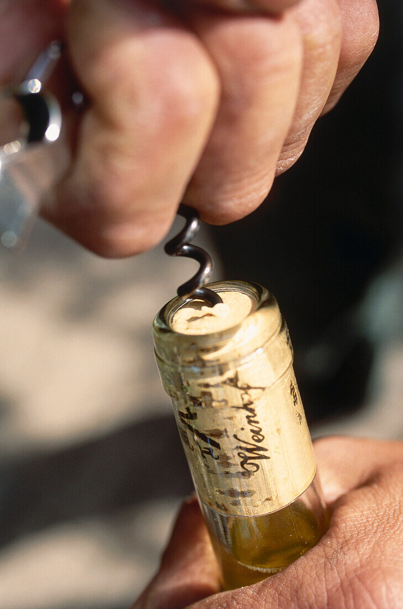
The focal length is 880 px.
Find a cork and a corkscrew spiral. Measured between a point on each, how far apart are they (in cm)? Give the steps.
Cork: at (213, 315), depth ≈ 19.8 cm
Corkscrew spiral: at (195, 255), depth ≈ 20.4 cm
Offset in the image plane ≈ 1.4 cm
Depth offset = 20.4 − 19.8 = 0.6 cm
Straight-line distance = √(offset in the image plane² + depth offset²) = √(1.4² + 0.6²) = 1.5 cm
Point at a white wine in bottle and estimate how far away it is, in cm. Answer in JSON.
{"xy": [243, 427], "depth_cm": 19.2}
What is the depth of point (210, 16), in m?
0.166
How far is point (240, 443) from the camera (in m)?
0.194
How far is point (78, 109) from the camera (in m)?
0.176
